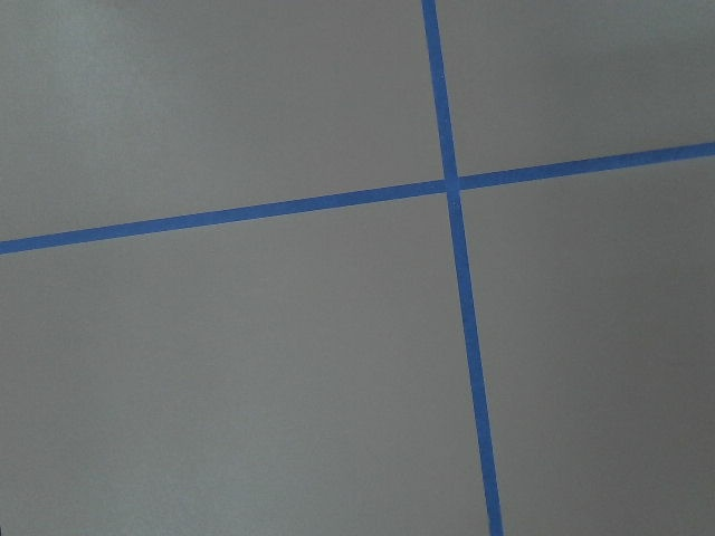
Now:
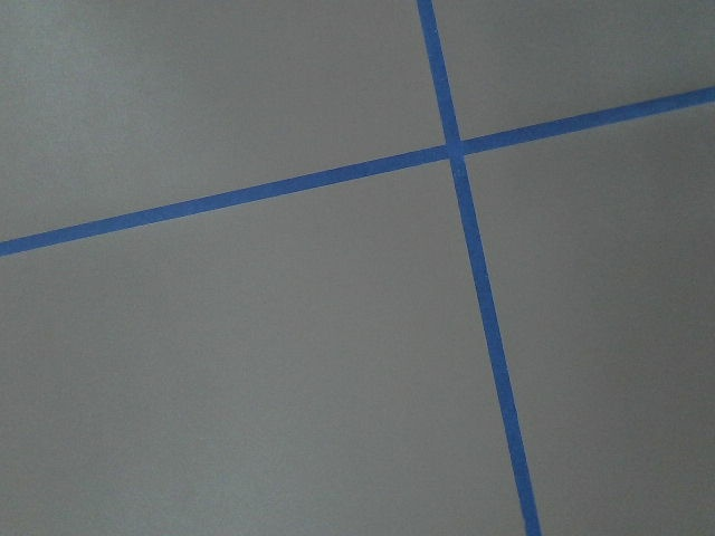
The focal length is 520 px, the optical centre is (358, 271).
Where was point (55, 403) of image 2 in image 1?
[77, 385]
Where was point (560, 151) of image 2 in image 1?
[546, 193]
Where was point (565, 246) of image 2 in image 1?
[544, 278]
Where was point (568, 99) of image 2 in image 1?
[556, 147]
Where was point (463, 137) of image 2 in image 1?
[460, 174]
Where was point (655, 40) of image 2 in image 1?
[639, 100]
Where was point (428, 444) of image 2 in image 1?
[408, 445]
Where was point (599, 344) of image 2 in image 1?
[567, 368]
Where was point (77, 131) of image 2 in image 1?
[112, 141]
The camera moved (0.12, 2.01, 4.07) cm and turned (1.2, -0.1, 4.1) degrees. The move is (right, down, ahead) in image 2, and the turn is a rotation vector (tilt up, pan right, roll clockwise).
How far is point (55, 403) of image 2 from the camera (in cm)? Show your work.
Match in image 1: (77, 385)
Lens distortion: small
Corrected for the turn = (77, 385) rotated by (-1.2, 0.1, -4.1) degrees = (86, 416)
Shift in x = 86 - 55 = 31 px
Pixels from centre = 86 - 358 = -272 px
Depth = (focal length * move right - pixels from centre * move ahead) / shift = (520 * 0.12 - (-272) * 4.07) / 31 = (62.4 - (-1107.04)) / 31 = 1169.44 / 31 = 37.7 cm
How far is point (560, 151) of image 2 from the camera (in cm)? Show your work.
Match in image 1: (546, 193)
Lens distortion: small
Corrected for the turn = (546, 193) rotated by (-1.2, 0.1, -4.1) degrees = (541, 191)
Shift in y = 191 - 151 = 40 px
Pixels from centre = 191 - 271 = -80 px
Depth = (focal length * move down - pixels from centre * move ahead) / shift = (520 * 2.01 - (-80) * 4.07) / 40 = (1045.2 - (-325.6)) / 40 = 1370.8 / 40 = 34.3 cm
